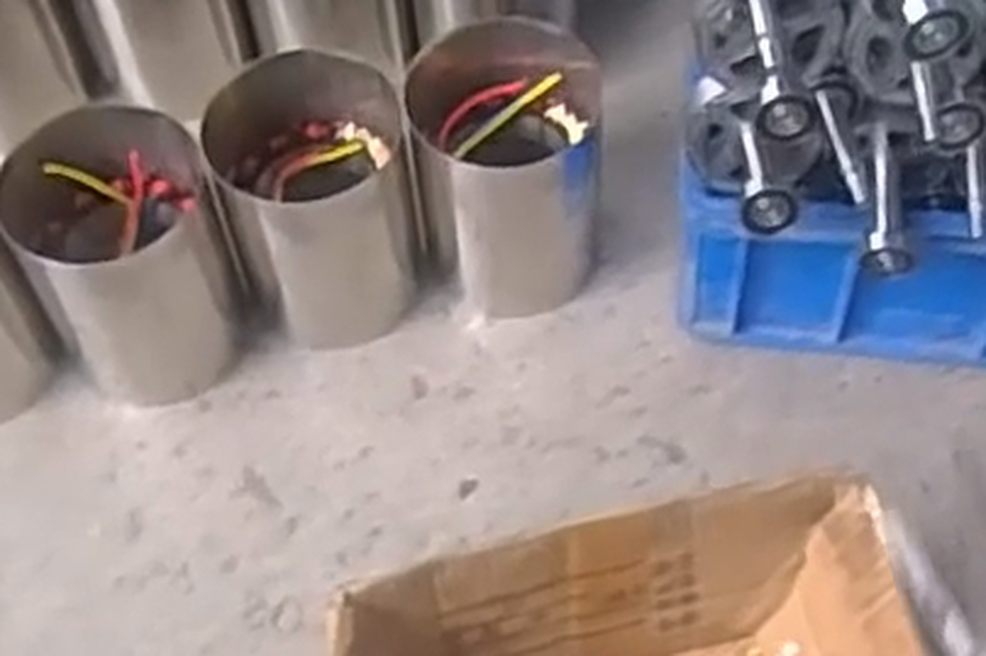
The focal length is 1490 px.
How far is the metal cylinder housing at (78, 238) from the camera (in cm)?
94.3
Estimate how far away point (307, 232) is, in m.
0.91
